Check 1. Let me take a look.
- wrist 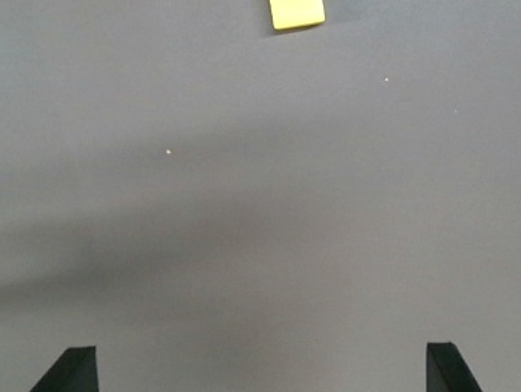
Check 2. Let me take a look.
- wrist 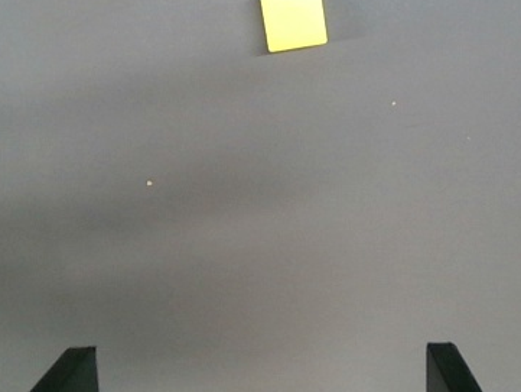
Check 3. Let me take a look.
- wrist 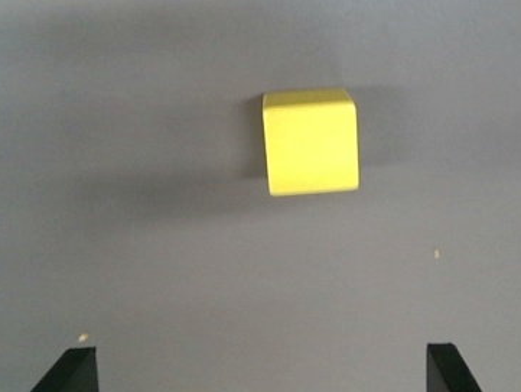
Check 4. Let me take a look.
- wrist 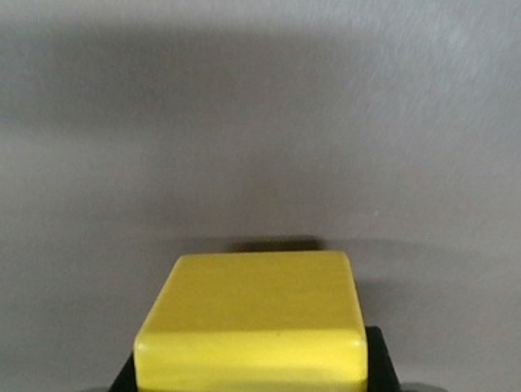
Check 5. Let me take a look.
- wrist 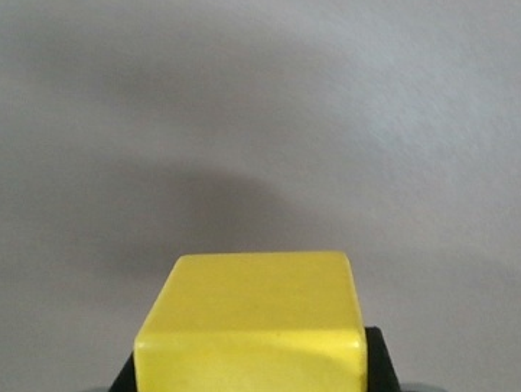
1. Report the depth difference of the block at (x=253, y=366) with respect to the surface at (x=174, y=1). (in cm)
Something like -11.8 centimeters.
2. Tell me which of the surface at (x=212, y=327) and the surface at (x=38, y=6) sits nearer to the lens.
Pretty sure it's the surface at (x=212, y=327).
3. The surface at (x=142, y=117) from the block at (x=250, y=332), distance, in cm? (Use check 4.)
My estimate is 7.7 centimeters.
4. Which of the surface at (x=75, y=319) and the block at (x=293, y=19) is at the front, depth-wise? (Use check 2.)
The block at (x=293, y=19), by the look of it.
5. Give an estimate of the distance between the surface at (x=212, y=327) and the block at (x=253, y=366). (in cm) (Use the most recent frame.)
My estimate is 1.2 centimeters.
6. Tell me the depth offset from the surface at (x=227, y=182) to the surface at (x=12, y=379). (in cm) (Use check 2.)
The surface at (x=12, y=379) is 8.5 centimeters farther back.
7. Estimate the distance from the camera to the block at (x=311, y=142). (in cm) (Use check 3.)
29.6 centimeters.
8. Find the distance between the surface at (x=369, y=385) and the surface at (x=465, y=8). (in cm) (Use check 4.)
That's roughly 10.8 centimeters.
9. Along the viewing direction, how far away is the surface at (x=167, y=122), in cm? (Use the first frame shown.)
60.5 centimeters.
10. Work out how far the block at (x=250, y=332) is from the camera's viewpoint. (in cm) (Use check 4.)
It's 12.5 centimeters away.
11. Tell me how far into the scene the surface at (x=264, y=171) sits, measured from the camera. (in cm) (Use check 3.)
Looks like 35.3 centimeters.
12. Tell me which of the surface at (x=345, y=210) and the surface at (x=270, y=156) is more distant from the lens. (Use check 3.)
The surface at (x=345, y=210) is further.
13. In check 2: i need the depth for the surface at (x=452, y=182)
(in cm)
About 53.8 centimeters.
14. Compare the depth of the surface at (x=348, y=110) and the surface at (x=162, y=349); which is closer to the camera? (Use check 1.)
Going with the surface at (x=348, y=110).
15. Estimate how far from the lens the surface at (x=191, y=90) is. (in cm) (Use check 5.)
That's 24.9 centimeters.
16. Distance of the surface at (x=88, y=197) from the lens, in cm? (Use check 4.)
Somewhere near 17.6 centimeters.
